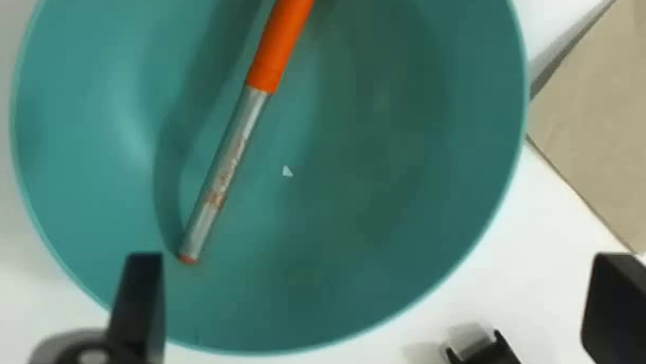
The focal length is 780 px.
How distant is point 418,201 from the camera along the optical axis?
31.7 cm

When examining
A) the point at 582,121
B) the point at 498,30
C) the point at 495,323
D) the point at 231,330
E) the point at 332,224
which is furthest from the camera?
the point at 495,323

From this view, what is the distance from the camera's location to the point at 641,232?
0.39 meters

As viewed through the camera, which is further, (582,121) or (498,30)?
(582,121)

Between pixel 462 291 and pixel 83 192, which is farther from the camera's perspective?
pixel 462 291

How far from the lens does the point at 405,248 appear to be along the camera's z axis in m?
0.31

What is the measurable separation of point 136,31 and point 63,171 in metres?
0.06

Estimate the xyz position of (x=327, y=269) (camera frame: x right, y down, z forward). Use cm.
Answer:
(0.1, 3.6, 32.2)

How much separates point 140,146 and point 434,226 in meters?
0.12

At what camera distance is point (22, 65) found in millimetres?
229

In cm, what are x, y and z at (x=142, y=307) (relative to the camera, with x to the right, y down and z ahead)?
(-3.1, 2.1, 13.0)

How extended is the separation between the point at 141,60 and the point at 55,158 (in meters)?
0.06

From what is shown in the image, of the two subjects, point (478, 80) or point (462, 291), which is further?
point (462, 291)

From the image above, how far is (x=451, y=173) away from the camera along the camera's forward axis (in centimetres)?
30.7

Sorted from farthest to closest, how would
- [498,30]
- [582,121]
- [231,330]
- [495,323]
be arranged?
[495,323] → [582,121] → [231,330] → [498,30]

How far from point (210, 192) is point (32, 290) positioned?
0.311 feet

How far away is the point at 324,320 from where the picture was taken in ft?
1.00

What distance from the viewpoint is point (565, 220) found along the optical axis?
377mm

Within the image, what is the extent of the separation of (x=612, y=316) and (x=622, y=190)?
23.5 cm

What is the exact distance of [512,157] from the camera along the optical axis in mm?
280

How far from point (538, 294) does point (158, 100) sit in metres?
0.21

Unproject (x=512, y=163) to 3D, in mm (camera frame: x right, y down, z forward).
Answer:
(64, -6, 280)

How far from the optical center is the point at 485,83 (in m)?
0.29
